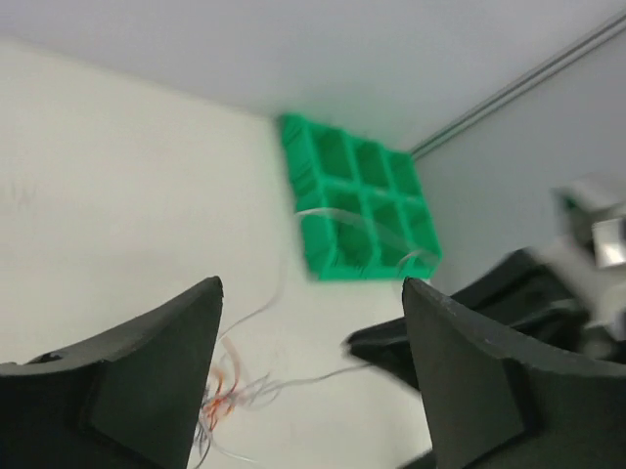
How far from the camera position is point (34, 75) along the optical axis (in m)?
0.520

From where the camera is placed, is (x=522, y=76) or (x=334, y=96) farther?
(x=522, y=76)

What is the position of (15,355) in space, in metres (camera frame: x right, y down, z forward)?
(-0.314, 0.120, 0.397)

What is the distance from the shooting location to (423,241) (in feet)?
3.058

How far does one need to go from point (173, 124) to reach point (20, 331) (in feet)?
1.250

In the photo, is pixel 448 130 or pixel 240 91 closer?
pixel 240 91

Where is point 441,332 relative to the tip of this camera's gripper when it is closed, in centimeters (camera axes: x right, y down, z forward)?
(3.6, 0.8, -4.5)

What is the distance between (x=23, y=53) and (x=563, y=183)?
3.237 feet

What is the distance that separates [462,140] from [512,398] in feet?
3.344

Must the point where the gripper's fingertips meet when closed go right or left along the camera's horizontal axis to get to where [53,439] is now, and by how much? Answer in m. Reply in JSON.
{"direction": "left", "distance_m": 0.039}

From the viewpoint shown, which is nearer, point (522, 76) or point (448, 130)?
point (522, 76)

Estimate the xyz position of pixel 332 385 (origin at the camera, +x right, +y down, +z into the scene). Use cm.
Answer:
(2.8, 24.4, 64.4)

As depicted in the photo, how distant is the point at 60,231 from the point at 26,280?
0.071 m

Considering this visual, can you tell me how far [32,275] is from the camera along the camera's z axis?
17.03 inches

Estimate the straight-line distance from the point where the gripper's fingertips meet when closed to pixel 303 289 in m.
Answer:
0.541

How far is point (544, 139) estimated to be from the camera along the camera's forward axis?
847 mm

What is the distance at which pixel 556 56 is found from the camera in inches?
32.17

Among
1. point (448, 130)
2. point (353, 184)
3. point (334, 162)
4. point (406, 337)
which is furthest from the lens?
point (448, 130)

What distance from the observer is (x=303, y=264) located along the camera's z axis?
70.9 cm

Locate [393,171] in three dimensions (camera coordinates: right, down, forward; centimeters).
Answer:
(20.5, -18.1, 100.6)

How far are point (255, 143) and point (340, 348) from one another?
420 mm

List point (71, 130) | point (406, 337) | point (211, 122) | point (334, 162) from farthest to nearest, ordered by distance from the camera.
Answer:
1. point (334, 162)
2. point (211, 122)
3. point (71, 130)
4. point (406, 337)

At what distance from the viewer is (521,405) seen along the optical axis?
0.210ft

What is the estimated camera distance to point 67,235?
0.472 metres

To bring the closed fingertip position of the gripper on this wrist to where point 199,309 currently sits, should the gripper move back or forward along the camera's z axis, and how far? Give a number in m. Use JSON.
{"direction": "back", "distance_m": 0.029}

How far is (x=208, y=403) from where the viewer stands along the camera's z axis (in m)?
0.504

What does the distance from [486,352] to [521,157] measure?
93.9 centimetres
